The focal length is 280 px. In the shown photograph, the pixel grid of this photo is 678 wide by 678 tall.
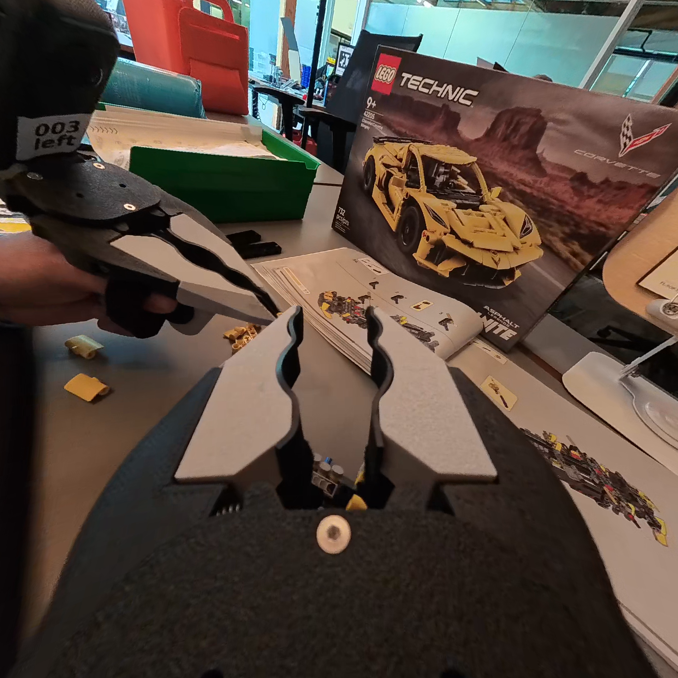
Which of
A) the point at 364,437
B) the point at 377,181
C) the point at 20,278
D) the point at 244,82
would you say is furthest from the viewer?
the point at 244,82

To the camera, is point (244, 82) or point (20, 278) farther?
point (244, 82)

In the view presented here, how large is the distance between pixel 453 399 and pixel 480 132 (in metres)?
0.388

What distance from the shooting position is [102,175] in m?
0.181

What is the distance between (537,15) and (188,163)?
4.729 meters

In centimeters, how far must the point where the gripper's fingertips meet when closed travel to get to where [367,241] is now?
39.0

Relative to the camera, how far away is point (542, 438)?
0.945ft

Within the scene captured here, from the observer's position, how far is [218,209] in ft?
1.469

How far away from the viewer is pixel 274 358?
9.7cm

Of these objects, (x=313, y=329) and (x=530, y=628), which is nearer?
(x=530, y=628)

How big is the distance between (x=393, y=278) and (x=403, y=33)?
567.2 centimetres

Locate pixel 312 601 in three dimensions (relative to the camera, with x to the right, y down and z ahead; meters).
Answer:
(-0.004, 0.039, 0.042)

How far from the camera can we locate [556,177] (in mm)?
298

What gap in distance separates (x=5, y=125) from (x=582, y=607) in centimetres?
26.0

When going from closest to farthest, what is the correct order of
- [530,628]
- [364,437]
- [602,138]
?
1. [530,628]
2. [364,437]
3. [602,138]

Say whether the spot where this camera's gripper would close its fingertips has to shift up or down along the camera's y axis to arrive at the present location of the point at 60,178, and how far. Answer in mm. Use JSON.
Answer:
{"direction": "up", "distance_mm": 76}

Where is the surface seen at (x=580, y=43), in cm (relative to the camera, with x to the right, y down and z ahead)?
(239.0, -292.8, 281.6)

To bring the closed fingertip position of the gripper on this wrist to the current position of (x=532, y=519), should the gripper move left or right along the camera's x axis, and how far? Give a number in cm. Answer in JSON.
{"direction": "right", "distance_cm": 3.8}

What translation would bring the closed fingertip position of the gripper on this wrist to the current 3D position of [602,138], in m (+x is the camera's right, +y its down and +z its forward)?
(0.248, -0.173, 0.115)

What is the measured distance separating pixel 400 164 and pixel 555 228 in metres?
0.227

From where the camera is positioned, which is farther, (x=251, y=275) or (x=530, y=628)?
(x=251, y=275)

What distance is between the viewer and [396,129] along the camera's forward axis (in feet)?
1.339

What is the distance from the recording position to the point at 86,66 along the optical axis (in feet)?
0.444

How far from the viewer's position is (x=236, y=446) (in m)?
0.069

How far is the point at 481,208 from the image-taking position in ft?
1.172

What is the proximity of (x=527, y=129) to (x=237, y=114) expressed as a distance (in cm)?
128.5

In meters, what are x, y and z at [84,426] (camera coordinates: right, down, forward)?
(-0.178, 0.061, 0.198)
